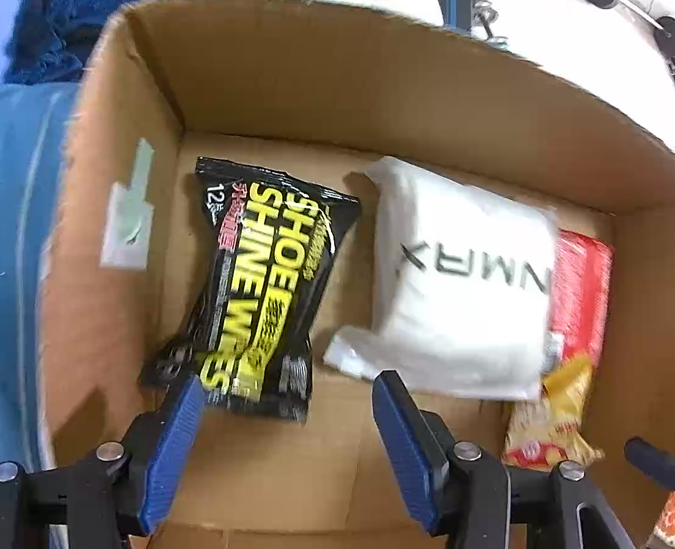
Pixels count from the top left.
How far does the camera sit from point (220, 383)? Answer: Approximately 14.8 centimetres.
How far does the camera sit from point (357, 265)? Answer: Approximately 18.0 centimetres.
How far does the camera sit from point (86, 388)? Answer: Approximately 9.3 centimetres.
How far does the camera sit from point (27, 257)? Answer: Approximately 15.5 centimetres.
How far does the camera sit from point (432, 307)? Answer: Approximately 14.6 centimetres.
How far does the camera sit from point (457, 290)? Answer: Approximately 14.6 centimetres.
